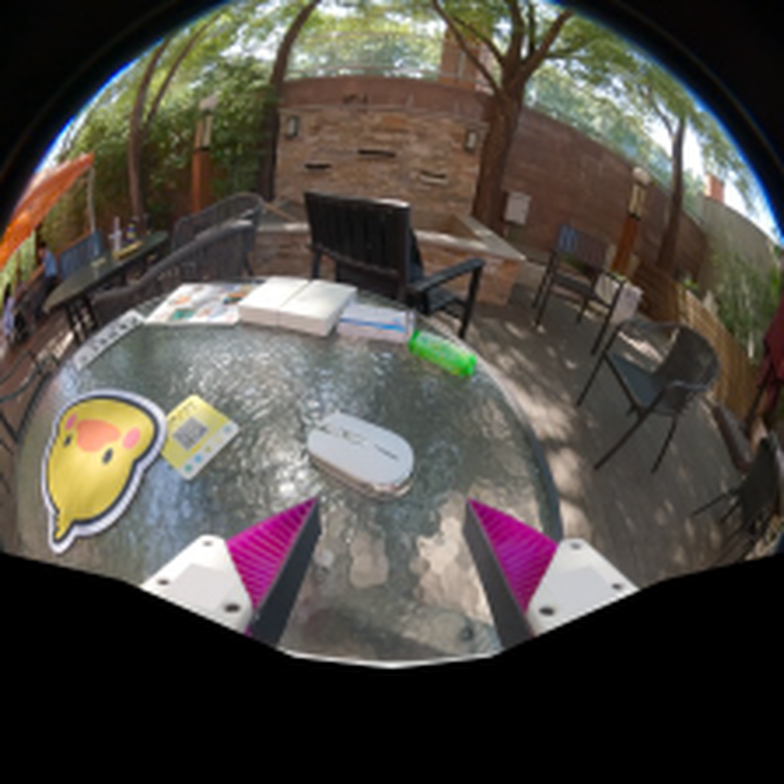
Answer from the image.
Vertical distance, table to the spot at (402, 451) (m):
0.02
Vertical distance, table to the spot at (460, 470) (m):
0.00
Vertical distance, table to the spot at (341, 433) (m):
0.02
